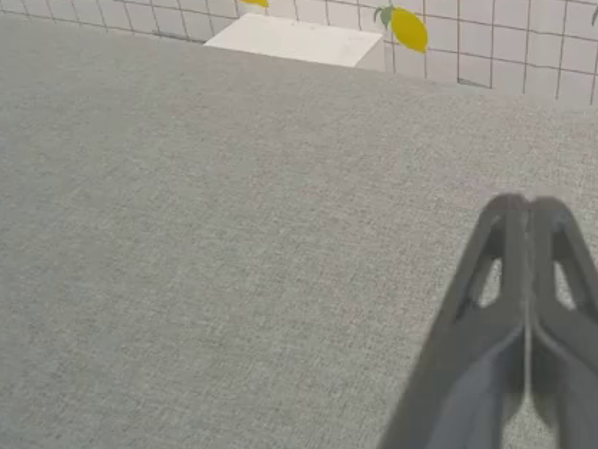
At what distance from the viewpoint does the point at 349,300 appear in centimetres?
30.1

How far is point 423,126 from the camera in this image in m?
0.404

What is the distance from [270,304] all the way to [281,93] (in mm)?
184

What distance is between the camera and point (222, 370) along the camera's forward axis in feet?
0.935

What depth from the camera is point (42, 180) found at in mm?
395

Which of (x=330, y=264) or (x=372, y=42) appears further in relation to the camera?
(x=372, y=42)

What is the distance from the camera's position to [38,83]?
489 mm

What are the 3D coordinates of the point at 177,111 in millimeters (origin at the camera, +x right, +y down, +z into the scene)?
(-68, -66, 440)

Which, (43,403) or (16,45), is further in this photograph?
(16,45)

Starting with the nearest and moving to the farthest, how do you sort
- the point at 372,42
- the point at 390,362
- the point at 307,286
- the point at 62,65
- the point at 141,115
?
the point at 390,362 < the point at 307,286 < the point at 141,115 < the point at 62,65 < the point at 372,42

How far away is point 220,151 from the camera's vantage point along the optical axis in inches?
15.77

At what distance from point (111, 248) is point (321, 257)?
0.092 meters

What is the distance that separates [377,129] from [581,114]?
0.124m

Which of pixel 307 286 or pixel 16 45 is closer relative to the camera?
pixel 307 286

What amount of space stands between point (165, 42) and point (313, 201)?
0.238 m

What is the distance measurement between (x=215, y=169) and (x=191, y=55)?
0.158m

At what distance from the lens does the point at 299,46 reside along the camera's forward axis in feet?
3.244

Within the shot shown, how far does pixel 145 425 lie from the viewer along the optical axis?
0.273 m

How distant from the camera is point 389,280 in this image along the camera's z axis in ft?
1.005

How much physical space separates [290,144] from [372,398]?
17.5 cm

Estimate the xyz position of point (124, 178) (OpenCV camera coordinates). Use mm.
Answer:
(-84, -24, 389)

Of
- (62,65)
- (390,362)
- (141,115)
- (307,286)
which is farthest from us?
(62,65)

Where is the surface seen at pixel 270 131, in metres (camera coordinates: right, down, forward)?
(-0.015, -0.052, 0.414)
